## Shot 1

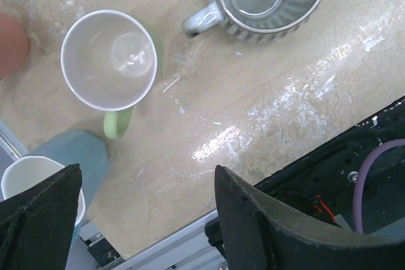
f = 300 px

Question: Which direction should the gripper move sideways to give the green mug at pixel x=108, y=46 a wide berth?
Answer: Right.

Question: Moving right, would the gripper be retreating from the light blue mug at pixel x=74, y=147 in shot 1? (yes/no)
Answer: Yes.

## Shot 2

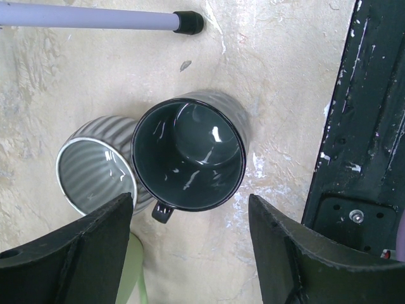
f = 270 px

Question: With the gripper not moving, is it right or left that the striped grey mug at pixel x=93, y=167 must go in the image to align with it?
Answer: Right.

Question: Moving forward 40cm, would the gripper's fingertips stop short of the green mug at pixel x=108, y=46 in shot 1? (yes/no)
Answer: No.

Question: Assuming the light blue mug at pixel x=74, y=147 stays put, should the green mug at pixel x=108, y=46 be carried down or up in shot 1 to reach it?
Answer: Down.

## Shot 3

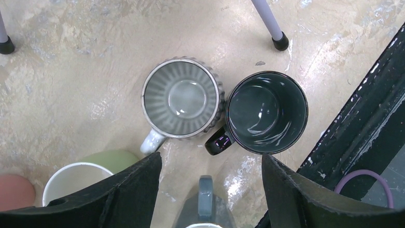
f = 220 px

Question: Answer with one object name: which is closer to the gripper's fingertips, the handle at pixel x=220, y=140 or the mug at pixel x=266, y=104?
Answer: The handle.

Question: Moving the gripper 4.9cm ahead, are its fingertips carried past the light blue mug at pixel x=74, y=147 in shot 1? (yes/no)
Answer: No.

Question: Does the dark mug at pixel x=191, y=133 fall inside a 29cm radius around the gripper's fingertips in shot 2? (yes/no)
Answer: Yes.

